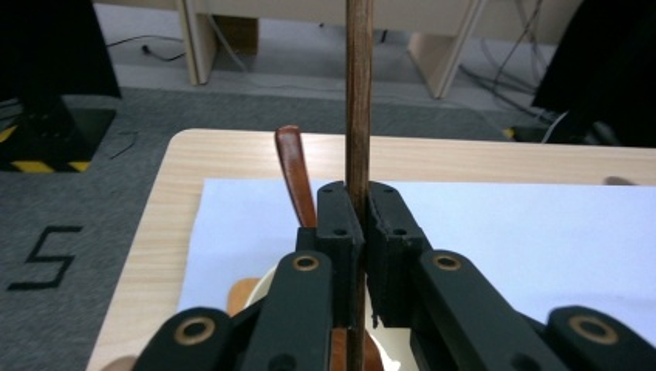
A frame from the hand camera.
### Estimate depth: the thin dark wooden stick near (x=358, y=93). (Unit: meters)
Roughly 0.090 m from the viewpoint.

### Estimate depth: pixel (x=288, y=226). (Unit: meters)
Roughly 0.296 m from the viewpoint.

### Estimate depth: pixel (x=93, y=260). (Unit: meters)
Roughly 0.933 m from the viewpoint.

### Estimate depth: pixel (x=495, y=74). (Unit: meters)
Roughly 2.039 m from the viewpoint.

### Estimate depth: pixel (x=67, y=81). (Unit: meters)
Roughly 1.093 m from the viewpoint.

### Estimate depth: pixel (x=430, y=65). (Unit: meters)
Roughly 1.805 m from the viewpoint.

